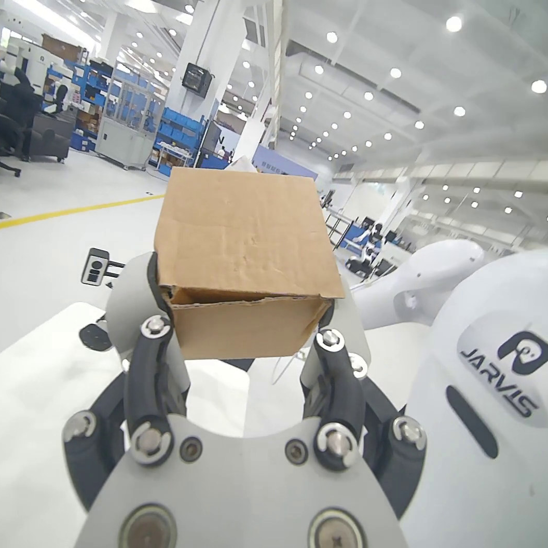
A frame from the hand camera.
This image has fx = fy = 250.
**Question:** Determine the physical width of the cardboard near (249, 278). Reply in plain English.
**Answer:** Something like 77mm.

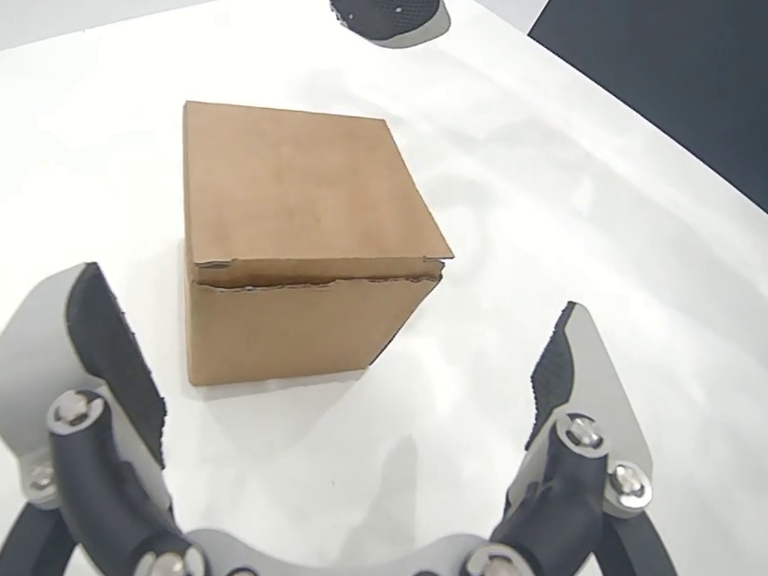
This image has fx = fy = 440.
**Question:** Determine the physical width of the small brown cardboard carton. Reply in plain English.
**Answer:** Something like 84mm.

